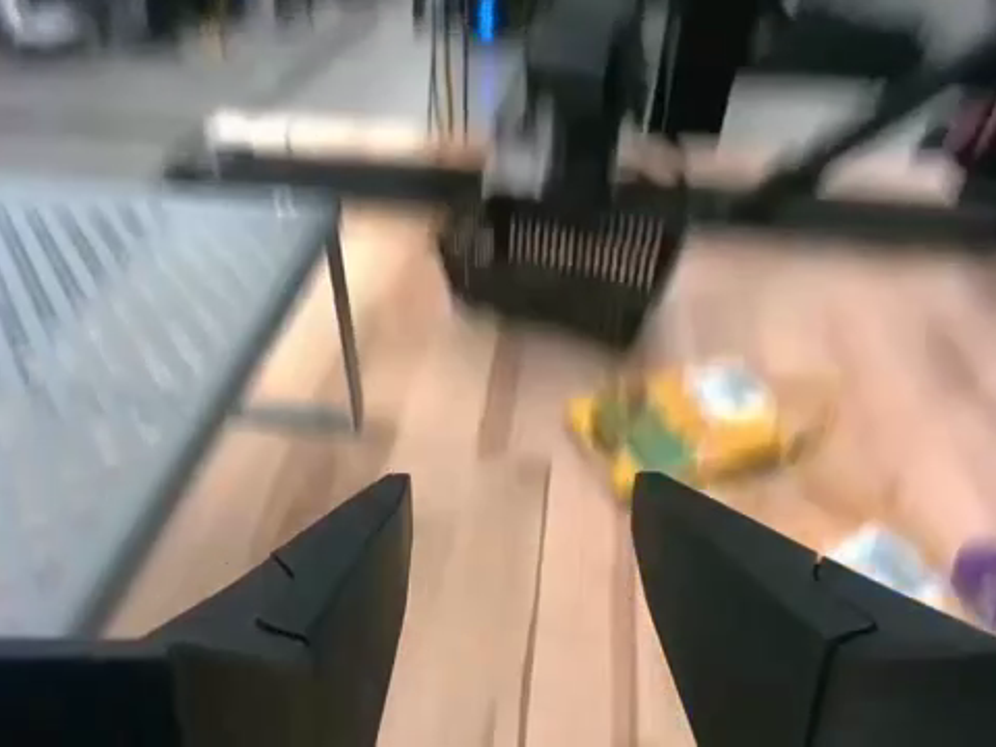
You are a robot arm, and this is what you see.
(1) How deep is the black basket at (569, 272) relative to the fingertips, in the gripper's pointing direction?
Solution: That'd be 319 mm.
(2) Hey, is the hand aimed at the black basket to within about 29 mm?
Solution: no
